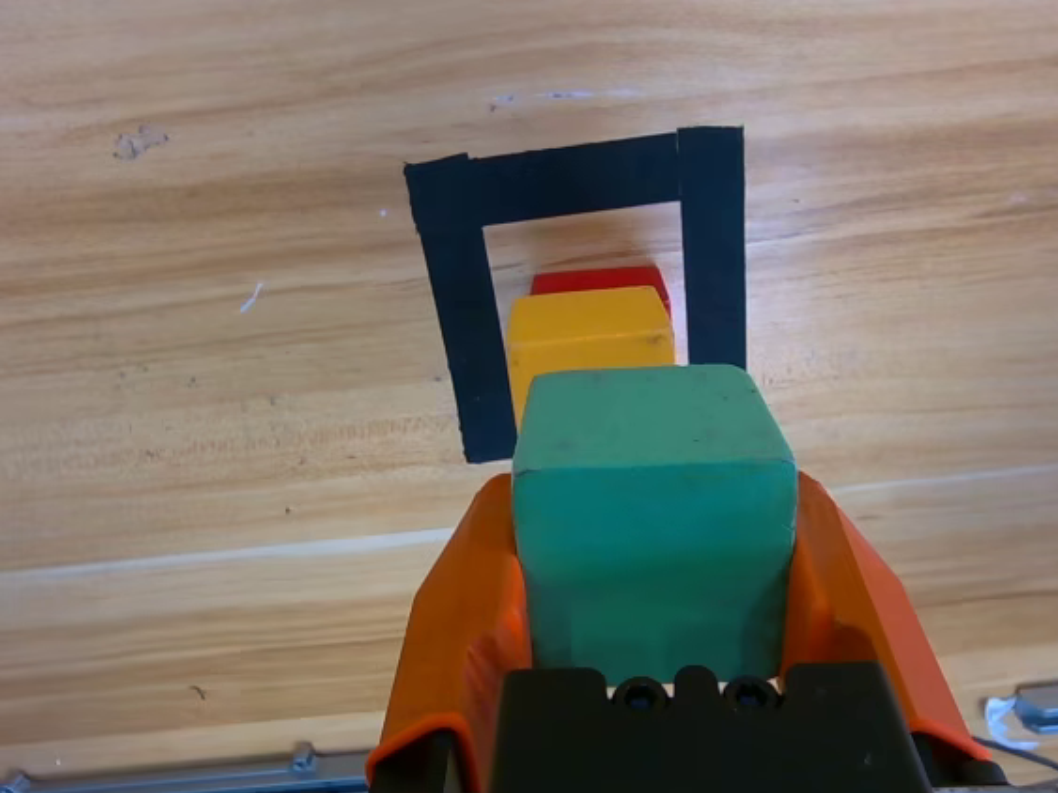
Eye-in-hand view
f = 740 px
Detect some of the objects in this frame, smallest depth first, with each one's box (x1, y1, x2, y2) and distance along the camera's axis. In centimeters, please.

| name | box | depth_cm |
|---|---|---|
| yellow block | [507, 286, 675, 427] | 17.1 |
| black tape square | [404, 128, 746, 462] | 22.7 |
| red block | [530, 265, 671, 319] | 23.6 |

